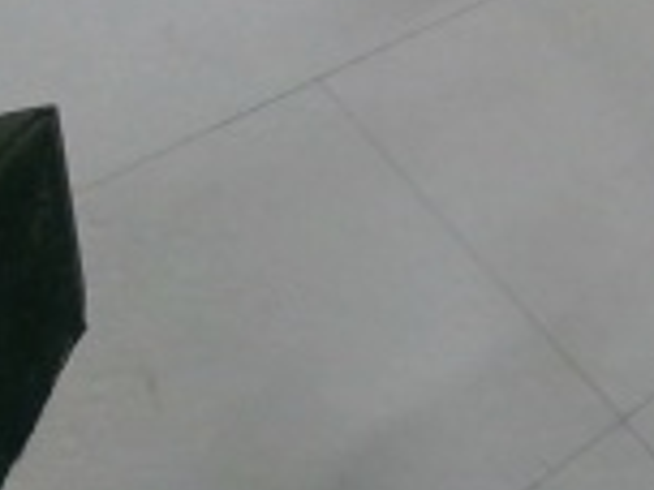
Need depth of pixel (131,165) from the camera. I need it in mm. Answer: 179 mm
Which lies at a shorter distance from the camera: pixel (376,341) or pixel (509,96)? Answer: pixel (376,341)
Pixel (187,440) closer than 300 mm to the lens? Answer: yes
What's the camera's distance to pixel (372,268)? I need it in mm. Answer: 166 mm
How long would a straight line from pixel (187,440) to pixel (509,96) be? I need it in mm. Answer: 95 mm
